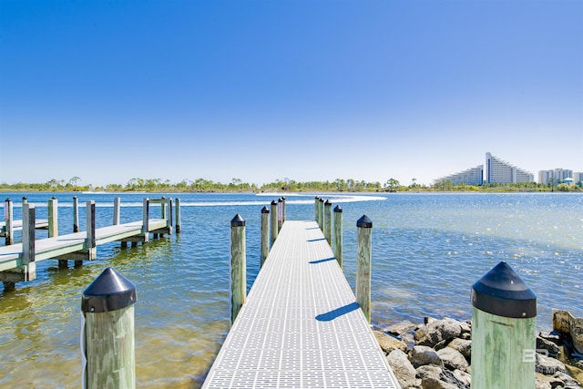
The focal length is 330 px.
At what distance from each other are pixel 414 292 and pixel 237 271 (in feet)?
20.6

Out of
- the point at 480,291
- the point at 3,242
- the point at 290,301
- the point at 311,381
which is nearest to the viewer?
the point at 480,291

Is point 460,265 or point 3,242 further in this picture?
point 3,242

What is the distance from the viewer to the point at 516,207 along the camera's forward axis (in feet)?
200

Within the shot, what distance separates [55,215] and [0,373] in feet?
36.6

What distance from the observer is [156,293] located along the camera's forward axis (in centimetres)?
929

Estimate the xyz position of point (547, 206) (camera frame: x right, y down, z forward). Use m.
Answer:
(51.56, 2.38, 66.38)

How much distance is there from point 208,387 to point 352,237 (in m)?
16.8

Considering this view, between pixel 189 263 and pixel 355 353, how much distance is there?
10058mm

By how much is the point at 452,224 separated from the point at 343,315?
88.6 ft

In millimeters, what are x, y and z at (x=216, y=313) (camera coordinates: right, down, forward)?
(-1801, 2860, 7910)

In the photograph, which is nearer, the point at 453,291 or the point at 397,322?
the point at 397,322

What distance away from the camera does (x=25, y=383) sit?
5.09m

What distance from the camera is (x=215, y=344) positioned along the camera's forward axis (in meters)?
6.39

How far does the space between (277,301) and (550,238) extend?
23106 mm

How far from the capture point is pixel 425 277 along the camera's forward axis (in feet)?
37.4

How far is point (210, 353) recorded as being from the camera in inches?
239

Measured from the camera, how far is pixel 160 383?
16.9 ft

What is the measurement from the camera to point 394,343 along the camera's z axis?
244 inches

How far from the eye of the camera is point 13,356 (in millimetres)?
5883

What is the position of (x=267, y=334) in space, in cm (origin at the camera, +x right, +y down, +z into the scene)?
(-33, 192, 451)

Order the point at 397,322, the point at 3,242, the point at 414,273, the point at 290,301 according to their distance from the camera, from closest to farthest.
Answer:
the point at 290,301
the point at 397,322
the point at 414,273
the point at 3,242
